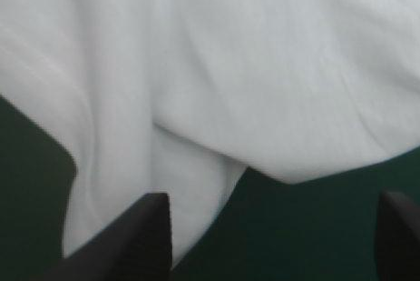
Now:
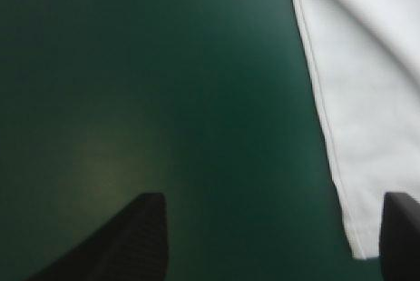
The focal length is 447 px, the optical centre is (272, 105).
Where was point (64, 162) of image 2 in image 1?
out of view
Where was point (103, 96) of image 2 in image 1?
out of view
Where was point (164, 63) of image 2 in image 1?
out of view
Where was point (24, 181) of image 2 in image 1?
out of view
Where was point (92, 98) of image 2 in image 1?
out of view
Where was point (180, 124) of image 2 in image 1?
out of view
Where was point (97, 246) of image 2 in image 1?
on the gripper
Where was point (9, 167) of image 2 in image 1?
out of view
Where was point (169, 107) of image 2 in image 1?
out of view
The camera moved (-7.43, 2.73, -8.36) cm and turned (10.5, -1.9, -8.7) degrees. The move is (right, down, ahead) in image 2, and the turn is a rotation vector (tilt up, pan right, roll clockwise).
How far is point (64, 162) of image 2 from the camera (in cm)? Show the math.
In image 1: out of view, so can't triangulate
Estimated depth ≈ 24.5 cm
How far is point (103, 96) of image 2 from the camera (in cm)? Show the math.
In image 1: out of view, so can't triangulate
Estimated depth ≈ 24.2 cm
